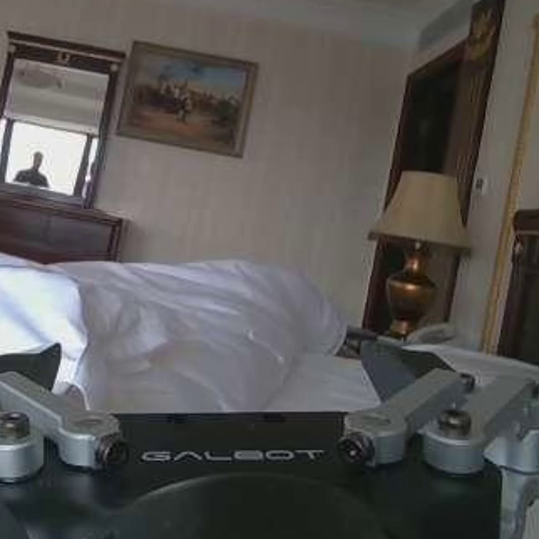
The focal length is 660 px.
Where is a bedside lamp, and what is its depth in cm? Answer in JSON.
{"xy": [420, 220], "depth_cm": 273.6}
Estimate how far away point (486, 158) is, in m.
2.87
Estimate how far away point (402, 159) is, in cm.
400.8
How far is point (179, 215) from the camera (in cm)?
413.2
